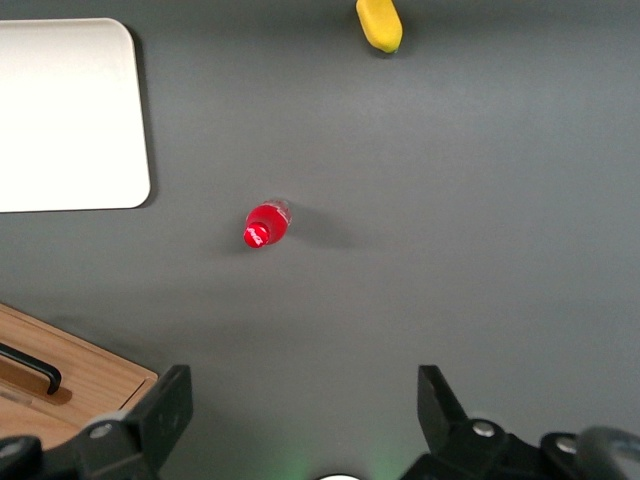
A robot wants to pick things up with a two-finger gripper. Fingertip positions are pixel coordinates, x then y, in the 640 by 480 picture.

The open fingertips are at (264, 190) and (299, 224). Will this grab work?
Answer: No

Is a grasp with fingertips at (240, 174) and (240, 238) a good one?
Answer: No

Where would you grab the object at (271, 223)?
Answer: [[246, 213], [284, 243]]

